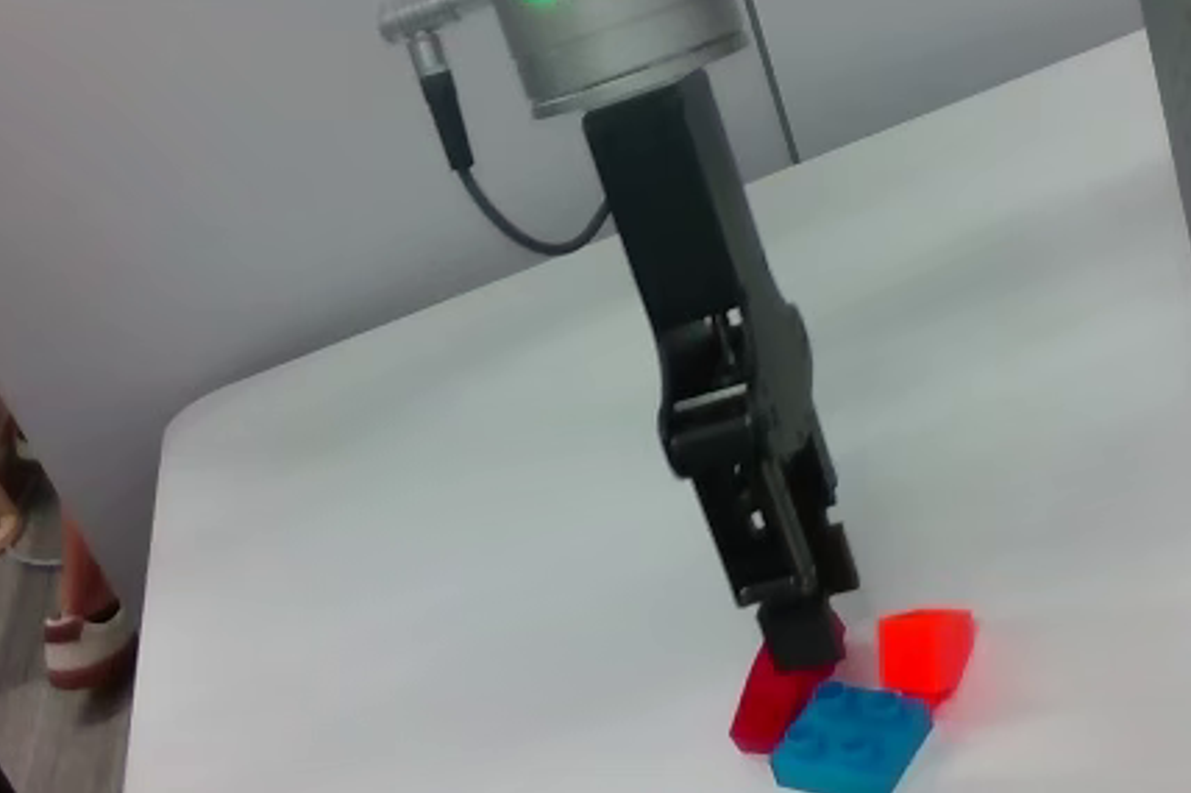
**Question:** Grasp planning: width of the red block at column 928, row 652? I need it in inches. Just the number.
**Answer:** 1.0

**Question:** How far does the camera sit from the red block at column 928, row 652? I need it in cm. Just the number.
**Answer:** 45.0

